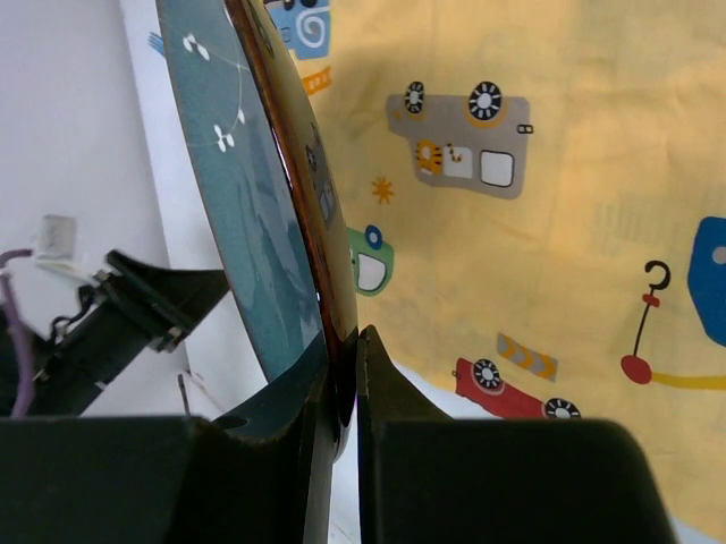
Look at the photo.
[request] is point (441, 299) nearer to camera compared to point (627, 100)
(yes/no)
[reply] no
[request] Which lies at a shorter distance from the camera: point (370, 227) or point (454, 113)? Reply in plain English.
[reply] That would be point (454, 113).
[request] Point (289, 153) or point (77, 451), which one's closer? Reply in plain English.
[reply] Closer: point (77, 451)
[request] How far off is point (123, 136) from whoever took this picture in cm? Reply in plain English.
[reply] Estimated at 65.0 centimeters.
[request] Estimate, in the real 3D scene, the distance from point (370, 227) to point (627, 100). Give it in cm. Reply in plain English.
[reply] It's about 17.8 centimeters.
